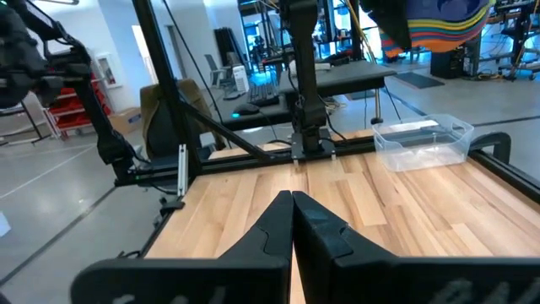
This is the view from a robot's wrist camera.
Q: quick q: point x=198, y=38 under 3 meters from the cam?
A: no
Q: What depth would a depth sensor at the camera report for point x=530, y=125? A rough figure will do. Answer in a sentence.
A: Its depth is about 2.8 meters.
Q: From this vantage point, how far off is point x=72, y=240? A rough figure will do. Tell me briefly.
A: Maybe 2.2 meters.
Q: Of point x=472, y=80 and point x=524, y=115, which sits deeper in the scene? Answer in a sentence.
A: Point x=472, y=80 is more distant.
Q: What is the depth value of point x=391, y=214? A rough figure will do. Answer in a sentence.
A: It's roughly 0.5 meters from the lens.
